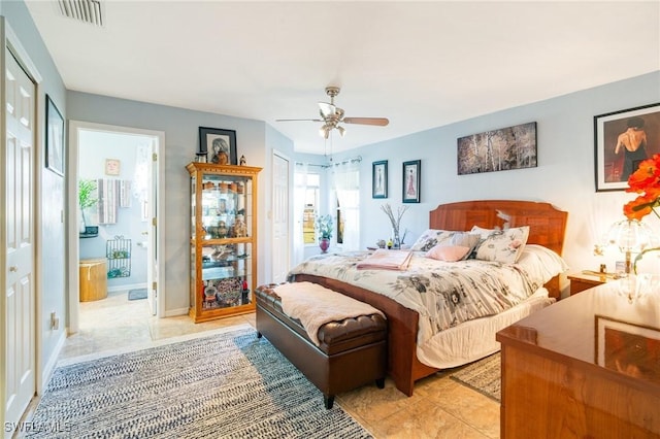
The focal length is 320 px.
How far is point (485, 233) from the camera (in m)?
3.72
